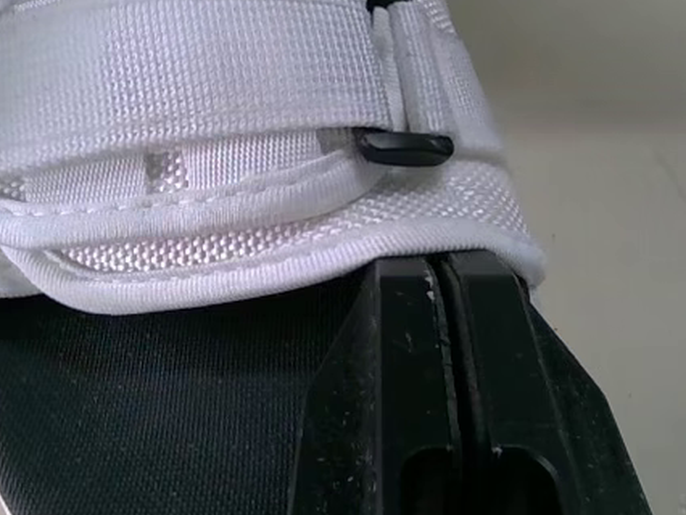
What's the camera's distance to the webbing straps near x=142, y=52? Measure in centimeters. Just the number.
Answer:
8.3
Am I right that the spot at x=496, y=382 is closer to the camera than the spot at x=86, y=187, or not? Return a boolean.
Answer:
true
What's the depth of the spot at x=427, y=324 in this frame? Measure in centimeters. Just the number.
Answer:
7.0
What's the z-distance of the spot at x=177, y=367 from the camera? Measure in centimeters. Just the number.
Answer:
9.9
